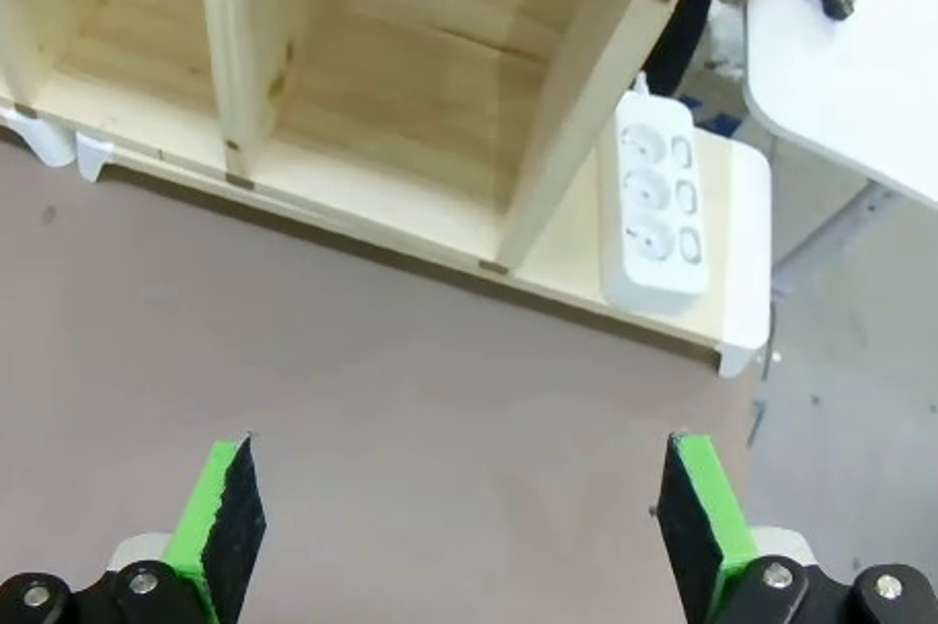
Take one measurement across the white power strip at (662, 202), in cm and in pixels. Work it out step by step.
True size ~ 7.6 cm
Opposite edges: (601, 204), (700, 201)
Apparent size = sqrt((700 - 601)**2 + (204 - 201)**2) = 99 px
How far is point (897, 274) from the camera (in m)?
1.822
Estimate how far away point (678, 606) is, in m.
0.485
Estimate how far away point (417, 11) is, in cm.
56.7
